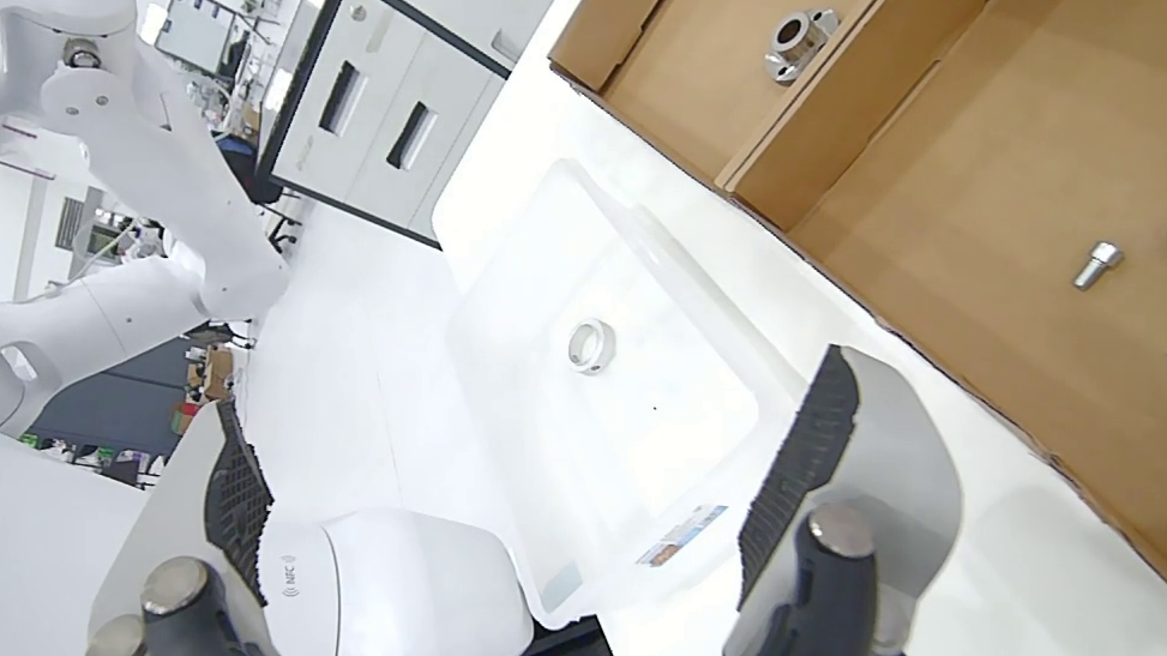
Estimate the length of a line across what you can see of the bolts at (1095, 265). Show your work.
Physical span ≈ 2.4 cm
Opposite edges: (1074, 286), (1116, 245)
Apparent span = √((1116 - 1074)² + (286 - 245)²) = 59 px
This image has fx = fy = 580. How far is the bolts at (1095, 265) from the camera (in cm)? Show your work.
Distance from the camera = focal length · physical span / apparent span = 580 · 2.4 / 59 = 23.6 cm
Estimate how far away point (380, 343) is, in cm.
307.0
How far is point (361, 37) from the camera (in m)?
0.90
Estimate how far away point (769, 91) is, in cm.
42.6
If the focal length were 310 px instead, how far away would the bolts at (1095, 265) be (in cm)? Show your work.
Distance from the camera = focal length · physical span / apparent span = 310 · 2.4 / 59 = 12.6 cm
